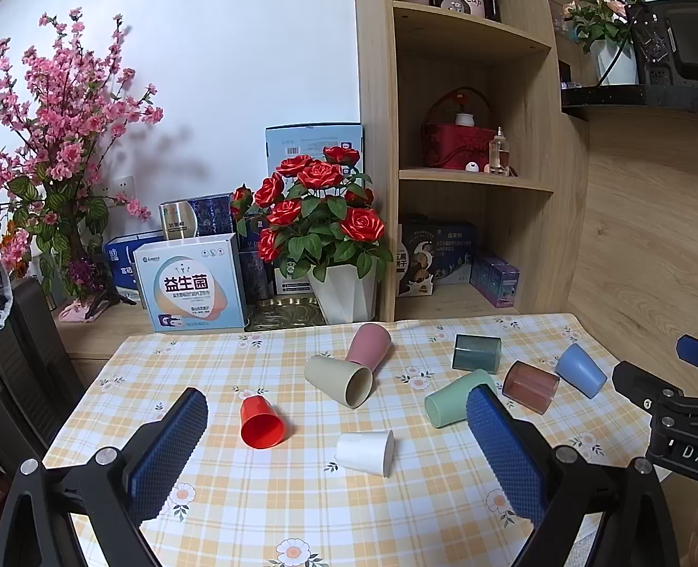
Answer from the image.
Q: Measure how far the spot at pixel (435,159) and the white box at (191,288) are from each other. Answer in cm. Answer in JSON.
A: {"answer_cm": 72.9}
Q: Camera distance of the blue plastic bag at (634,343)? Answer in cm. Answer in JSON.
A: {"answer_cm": null}
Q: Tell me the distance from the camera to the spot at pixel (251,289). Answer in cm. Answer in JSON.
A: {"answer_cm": 89.5}
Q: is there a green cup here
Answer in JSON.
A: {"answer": true}
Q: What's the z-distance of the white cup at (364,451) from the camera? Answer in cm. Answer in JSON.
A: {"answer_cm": 35.9}
